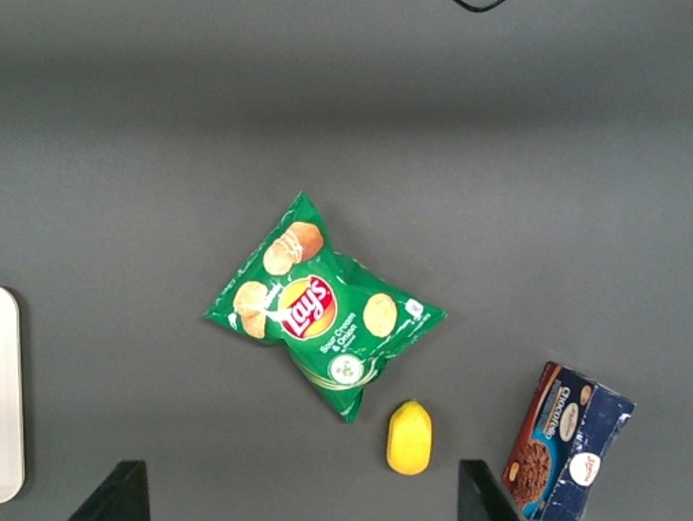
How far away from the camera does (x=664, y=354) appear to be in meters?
0.613

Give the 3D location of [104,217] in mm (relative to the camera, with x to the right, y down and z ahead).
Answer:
(-258, -46, 578)

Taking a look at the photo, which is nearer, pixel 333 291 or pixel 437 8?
pixel 333 291

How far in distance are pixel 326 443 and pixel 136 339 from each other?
9.44 inches

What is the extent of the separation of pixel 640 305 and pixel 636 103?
217 mm

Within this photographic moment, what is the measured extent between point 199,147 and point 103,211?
0.405ft

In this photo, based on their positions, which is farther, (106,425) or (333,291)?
(106,425)

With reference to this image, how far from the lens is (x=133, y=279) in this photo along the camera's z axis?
582mm

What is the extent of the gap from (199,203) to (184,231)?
0.034 meters

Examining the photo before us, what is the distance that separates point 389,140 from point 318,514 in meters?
0.425

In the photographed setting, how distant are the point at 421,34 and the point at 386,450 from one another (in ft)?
1.479

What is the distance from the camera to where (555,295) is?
1.975 ft

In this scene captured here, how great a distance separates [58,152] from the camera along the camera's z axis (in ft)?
1.880

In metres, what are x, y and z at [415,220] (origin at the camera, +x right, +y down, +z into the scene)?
(0.075, -0.044, 0.593)

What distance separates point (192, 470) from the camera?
1.956ft

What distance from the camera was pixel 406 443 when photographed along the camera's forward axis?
0.568 metres

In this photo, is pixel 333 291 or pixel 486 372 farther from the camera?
pixel 486 372

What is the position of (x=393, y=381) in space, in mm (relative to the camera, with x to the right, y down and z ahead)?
(53, 136, 604)

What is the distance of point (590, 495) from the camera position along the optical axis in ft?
1.999

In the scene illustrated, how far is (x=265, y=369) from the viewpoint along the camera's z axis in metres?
0.594

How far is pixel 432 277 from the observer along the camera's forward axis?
59.7 centimetres
